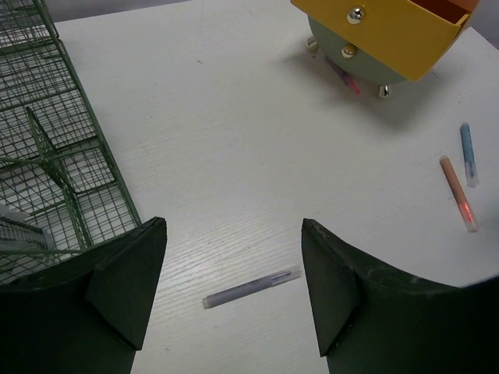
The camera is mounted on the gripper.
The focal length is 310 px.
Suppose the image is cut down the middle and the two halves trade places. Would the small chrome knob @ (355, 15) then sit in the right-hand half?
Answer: no
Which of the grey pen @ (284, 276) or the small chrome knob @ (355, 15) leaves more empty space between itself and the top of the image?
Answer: the grey pen
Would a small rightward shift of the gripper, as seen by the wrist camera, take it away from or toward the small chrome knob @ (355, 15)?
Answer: toward
